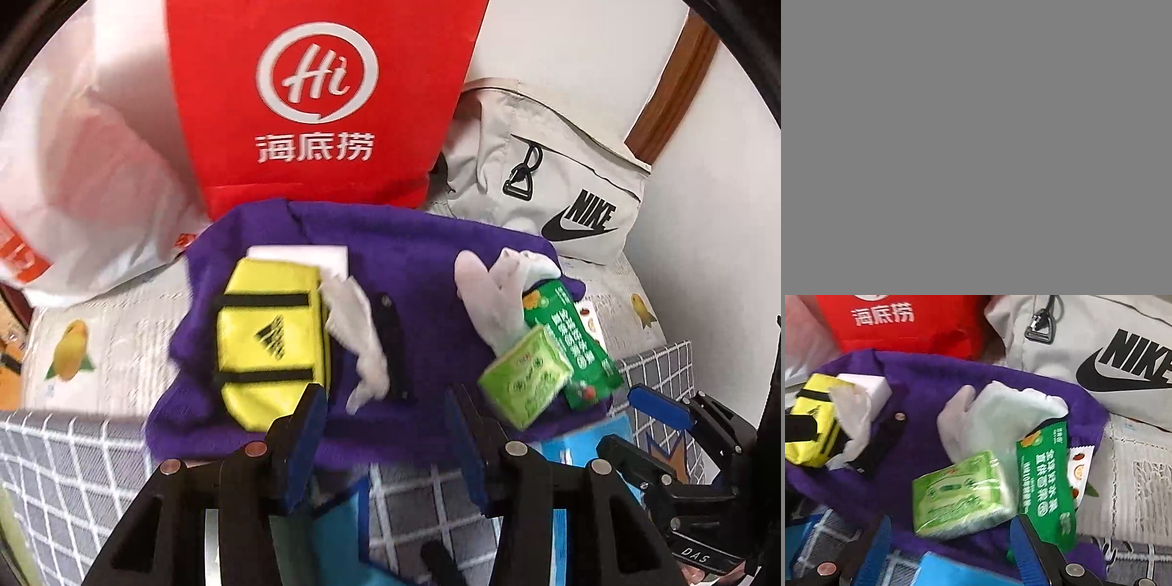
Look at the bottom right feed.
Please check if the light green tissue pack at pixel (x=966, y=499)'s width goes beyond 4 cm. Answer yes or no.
yes

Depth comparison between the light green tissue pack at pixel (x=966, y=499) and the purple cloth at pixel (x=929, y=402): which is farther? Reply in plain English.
That would be the purple cloth.

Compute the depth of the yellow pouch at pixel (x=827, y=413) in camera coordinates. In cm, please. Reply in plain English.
Roughly 26.1 cm.

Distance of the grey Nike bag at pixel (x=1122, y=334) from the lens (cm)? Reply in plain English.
Depth: 19.7 cm.

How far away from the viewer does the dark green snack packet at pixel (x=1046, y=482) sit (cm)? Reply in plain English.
Looks like 18.7 cm.

